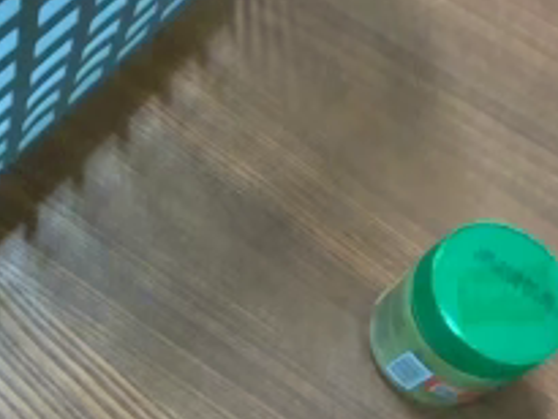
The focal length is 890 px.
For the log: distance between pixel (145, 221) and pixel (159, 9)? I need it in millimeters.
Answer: Straight line: 111 millimeters.
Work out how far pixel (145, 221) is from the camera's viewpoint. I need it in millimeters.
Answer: 466 millimeters, roughly.
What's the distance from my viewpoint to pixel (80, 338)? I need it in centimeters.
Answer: Approximately 43.1 centimeters.
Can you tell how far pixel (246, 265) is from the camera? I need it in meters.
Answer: Looks like 0.470 meters.
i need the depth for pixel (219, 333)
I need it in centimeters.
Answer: Roughly 45.0 centimeters.
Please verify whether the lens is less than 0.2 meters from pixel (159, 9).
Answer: no
